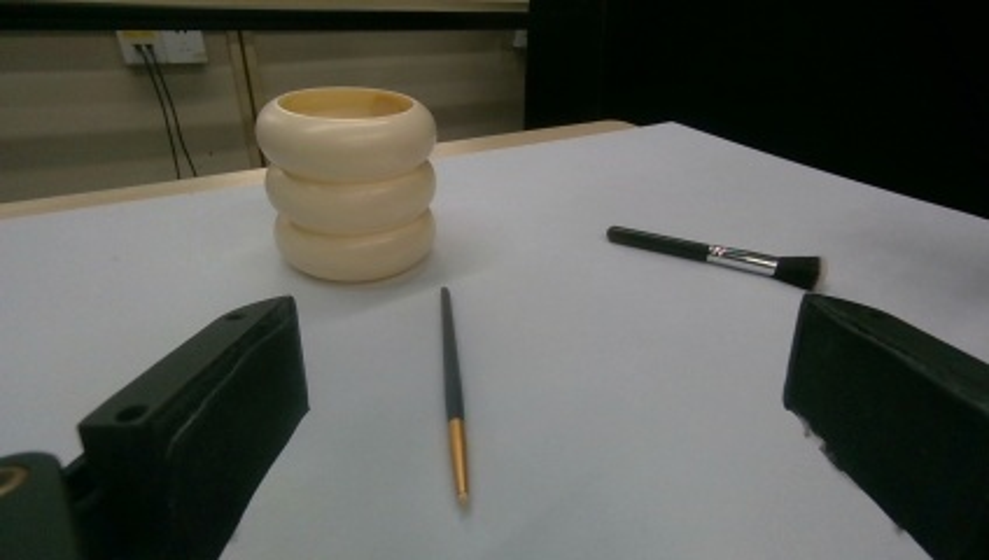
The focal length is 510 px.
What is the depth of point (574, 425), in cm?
22.7
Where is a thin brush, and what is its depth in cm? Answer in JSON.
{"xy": [798, 271], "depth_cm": 34.1}
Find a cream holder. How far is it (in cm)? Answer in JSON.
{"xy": [344, 136], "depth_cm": 26.4}
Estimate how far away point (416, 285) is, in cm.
31.6
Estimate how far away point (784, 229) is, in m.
0.42
